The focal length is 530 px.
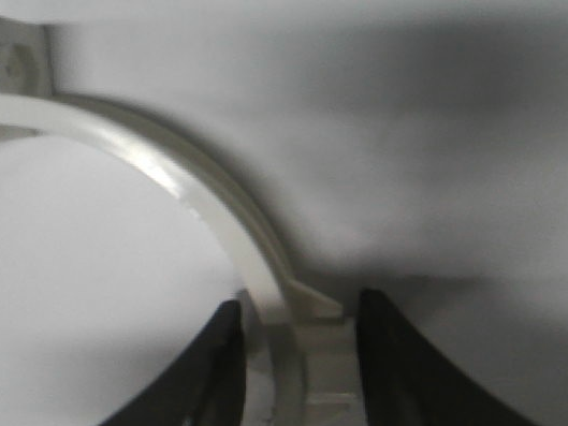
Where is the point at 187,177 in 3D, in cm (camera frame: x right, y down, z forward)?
(-1.7, -0.6, 9.6)

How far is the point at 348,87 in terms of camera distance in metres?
0.109

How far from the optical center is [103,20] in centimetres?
10.9

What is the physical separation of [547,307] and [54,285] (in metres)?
0.110

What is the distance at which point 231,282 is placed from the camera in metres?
0.120

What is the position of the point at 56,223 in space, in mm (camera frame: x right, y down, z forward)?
(-51, 2, 121)

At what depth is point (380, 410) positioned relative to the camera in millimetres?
100

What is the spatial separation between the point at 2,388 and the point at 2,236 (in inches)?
1.48

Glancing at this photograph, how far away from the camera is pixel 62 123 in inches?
3.71

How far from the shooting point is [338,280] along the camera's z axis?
118mm

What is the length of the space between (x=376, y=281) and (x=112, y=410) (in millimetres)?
70

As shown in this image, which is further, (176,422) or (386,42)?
(386,42)

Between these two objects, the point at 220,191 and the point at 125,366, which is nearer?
the point at 220,191

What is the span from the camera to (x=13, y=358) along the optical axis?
0.129 meters

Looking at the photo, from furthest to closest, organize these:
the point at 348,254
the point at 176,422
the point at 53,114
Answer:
the point at 348,254
the point at 53,114
the point at 176,422

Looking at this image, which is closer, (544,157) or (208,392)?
(208,392)

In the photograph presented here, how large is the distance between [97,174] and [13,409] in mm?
62

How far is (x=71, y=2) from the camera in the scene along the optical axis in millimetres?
109

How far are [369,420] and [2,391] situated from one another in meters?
0.087

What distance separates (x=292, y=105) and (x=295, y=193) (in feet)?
0.062

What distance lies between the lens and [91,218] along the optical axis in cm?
12.0

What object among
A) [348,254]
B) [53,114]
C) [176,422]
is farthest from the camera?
[348,254]

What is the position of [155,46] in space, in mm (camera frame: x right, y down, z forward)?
(-27, -35, 110)
